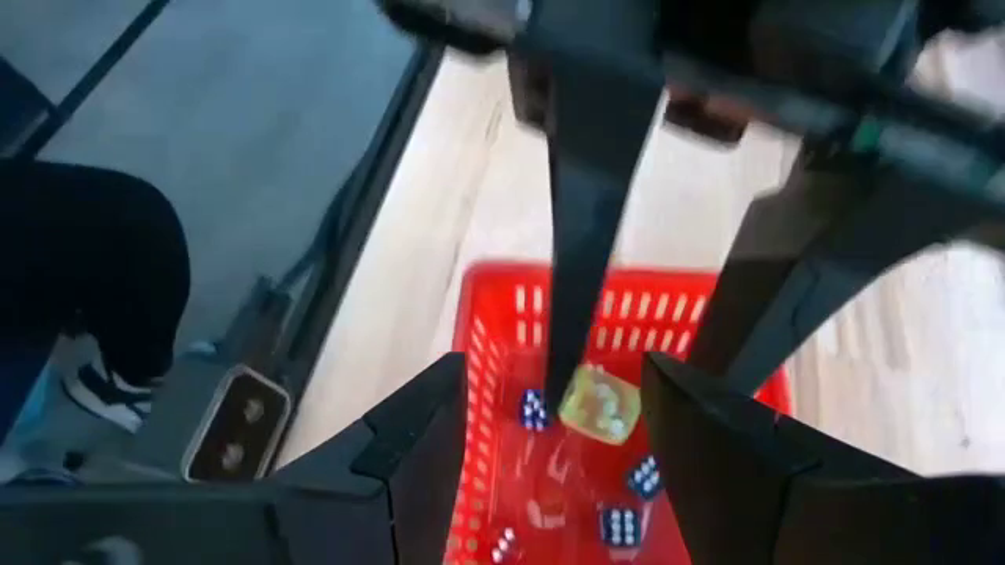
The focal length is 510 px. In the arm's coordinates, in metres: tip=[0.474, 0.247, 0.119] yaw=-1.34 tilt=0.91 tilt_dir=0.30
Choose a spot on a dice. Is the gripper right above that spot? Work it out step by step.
Dice: at (644, 476)
Where the gripper would land: (566, 476)
Offset right in the image ≈ 0.030 m
Offset up in the image ≈ -0.002 m
Image right, in the arm's axes = (cos(yaw), sin(yaw)) = (cos(-1.34), sin(-1.34)) = (0.229, -0.973)
Image up, in the arm's axes = (-sin(yaw), cos(yaw)) = (0.973, 0.229)
Move = offset right × image right + offset up × image up = 0.030 × (0.229, -0.973) + (-0.002) × (0.973, 0.229) = (0.005, -0.030) m
New position = tip + move = (0.474, 0.247) + (0.005, -0.030) = (0.479, 0.217) m
Distance to move = √(0.005² + (-0.030)²) = 0.030 m
Lined up (within 0.02 m)? 0.030 ≥ 0.02, so no
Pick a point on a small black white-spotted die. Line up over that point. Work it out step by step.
Small black white-spotted die: at (531, 400)
Where the gripper would land: (566, 476)
Offset right in the image ≈ -0.013 m
Offset up in the image ≈ 0.029 m
Image right, in the arm's axes = (cos(yaw), sin(yaw)) = (cos(-1.34), sin(-1.34)) = (0.229, -0.973)
Image up, in the arm's axes = (-sin(yaw), cos(yaw)) = (0.973, 0.229)
Move = offset right × image right + offset up × image up = -0.013 × (0.229, -0.973) + 0.029 × (0.973, 0.229) = (0.025, 0.019) m
New position = tip + move = (0.474, 0.247) + (0.025, 0.019) = (0.499, 0.266) m
Distance to move = √(0.025² + 0.019²) = 0.031 m
Lined up already (within 0.02 m)? 0.031 ≥ 0.02, so no
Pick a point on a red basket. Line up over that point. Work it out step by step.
Red basket: at (542, 479)
Where the gripper would land: (566, 476)
Offset right in the image ≈ -0.009 m
Offset up in the image ≈ -0.001 m
Image right, in the arm's axes = (cos(yaw), sin(yaw)) = (cos(-1.34), sin(-1.34)) = (0.229, -0.973)
Image up, in the arm's axes = (-sin(yaw), cos(yaw)) = (0.973, 0.229)
Move = offset right × image right + offset up × image up = -0.009 × (0.229, -0.973) + (-0.001) × (0.973, 0.229) = (-0.003, 0.009) m
New position = tip + move = (0.474, 0.247) + (-0.003, 0.009) = (0.471, 0.256) m
Distance to move = √((-0.003)² + 0.009²) = 0.009 m
Lined up already (within 0.02 m)? 0.009 < 0.02, so yes
